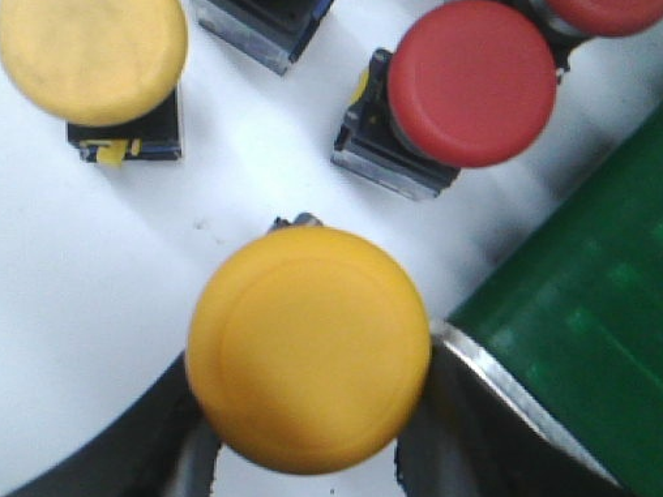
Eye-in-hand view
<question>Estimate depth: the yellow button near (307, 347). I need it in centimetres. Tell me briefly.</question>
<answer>Approximately 10.0 centimetres.</answer>
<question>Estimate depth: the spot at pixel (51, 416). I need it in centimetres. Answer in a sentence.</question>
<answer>That's 19.8 centimetres.</answer>
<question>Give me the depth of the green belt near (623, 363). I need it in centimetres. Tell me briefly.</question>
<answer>15.3 centimetres from the camera.</answer>
